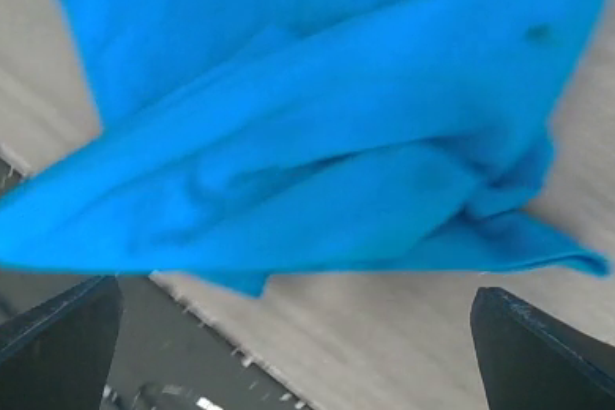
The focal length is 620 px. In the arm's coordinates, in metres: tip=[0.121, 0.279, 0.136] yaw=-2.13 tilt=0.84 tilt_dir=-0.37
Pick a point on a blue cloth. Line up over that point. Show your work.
Blue cloth: pixel (330, 38)
Spot straight below the gripper: (340, 259)
Error right in the picture: about -0.007 m
Error up in the picture: about 0.084 m
Picture right, in the arm's axes = (cos(yaw), sin(yaw)) = (cos(-2.13), sin(-2.13)) = (-0.531, -0.848)
Picture up, in the arm's axes = (-sin(yaw), cos(yaw)) = (0.848, -0.531)
Move = error right * picture right + error up * picture up = -0.007 * (-0.531, -0.848) + 0.084 * (0.848, -0.531) = (0.075, -0.039) m
New position = tip + move = (0.121, 0.279) + (0.075, -0.039) = (0.196, 0.240) m
Length of the move = sqrt(0.075^2 + (-0.039)^2) = 0.085 m
Lined up already (within 0.02 m)? 0.085 >= 0.02, so no
